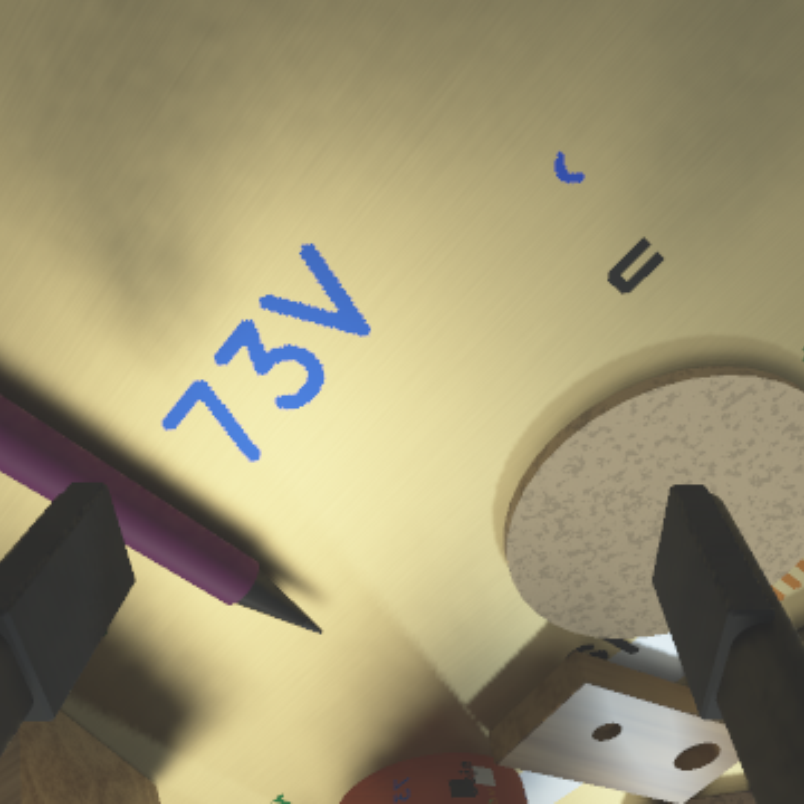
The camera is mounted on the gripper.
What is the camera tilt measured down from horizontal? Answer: 56 deg
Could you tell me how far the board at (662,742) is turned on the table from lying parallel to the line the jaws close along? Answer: 34 deg
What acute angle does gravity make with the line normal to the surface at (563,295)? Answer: 0 deg
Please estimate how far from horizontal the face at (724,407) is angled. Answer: 0 deg
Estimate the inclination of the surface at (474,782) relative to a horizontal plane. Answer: 86 deg
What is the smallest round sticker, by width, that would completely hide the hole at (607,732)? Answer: 0.4 inches
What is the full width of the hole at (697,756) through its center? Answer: 0.7 inches
